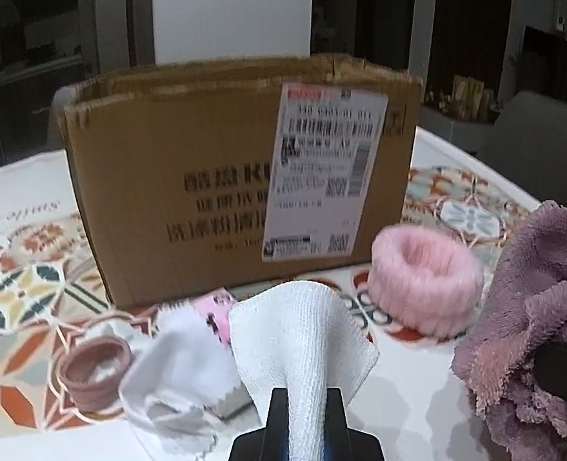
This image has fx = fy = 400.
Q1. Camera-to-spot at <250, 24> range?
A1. 133.1 centimeters

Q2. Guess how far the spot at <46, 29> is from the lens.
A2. 275.5 centimeters

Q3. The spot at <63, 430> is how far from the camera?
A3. 18.3 centimeters

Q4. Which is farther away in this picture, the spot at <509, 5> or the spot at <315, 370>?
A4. the spot at <509, 5>

